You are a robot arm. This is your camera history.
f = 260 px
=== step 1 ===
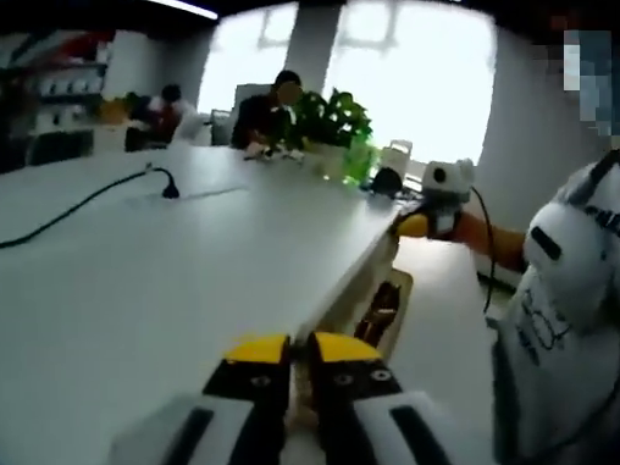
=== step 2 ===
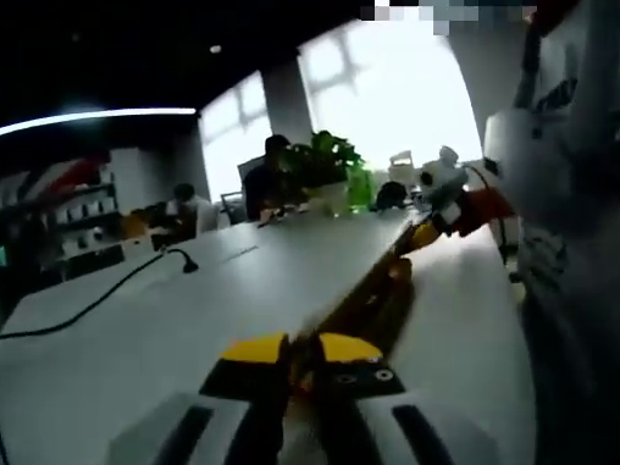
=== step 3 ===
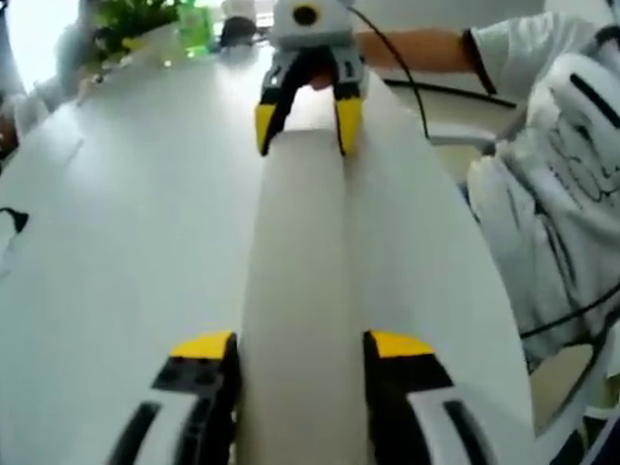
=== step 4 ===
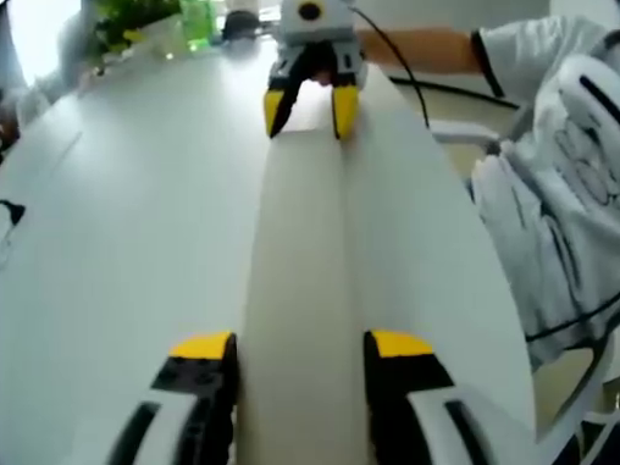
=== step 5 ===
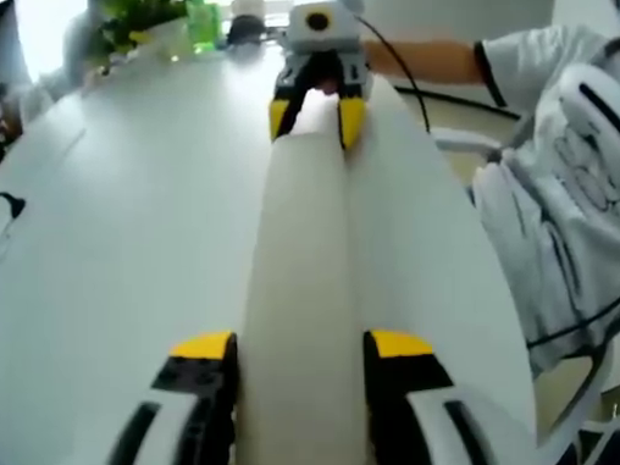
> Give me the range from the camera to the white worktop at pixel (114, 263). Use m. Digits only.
0.16
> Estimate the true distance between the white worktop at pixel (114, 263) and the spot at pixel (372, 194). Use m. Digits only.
0.22
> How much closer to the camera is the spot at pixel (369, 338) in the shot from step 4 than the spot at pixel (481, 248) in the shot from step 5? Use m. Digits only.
0.07
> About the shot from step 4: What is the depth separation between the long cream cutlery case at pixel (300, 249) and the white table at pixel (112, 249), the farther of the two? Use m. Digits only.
0.04
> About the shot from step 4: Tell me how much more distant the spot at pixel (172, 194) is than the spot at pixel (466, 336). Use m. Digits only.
0.07
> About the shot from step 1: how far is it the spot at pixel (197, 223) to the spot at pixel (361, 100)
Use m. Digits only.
2.57
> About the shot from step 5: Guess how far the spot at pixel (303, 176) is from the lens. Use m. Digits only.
0.16
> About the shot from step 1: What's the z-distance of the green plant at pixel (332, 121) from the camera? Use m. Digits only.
0.95
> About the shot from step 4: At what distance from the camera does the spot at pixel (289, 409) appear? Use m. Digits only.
0.08
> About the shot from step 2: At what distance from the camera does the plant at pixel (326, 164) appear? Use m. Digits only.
1.05
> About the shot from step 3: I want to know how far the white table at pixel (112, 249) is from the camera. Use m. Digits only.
0.18
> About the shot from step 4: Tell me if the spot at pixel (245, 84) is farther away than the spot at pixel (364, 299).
Yes.
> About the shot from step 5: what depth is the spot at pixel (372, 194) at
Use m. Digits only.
0.21
